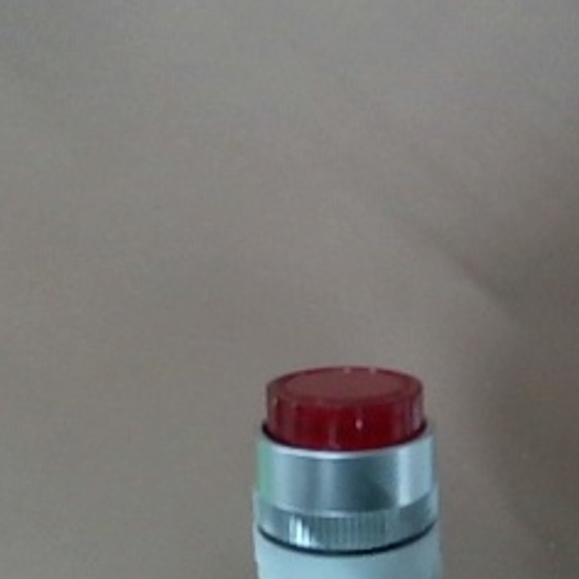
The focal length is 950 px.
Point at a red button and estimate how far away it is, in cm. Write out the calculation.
Position in the image: (320, 406)
Opposite edges: (268, 408), (420, 408)
Size in pixels = 420 - 268 = 152 px
True size: about 2.2 cm
Depth = focal length * true size / size in pixels = 950 * 2.2 / 152 = 13.8 cm
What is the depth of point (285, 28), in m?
0.44
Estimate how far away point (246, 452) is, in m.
0.51
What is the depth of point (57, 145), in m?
0.46
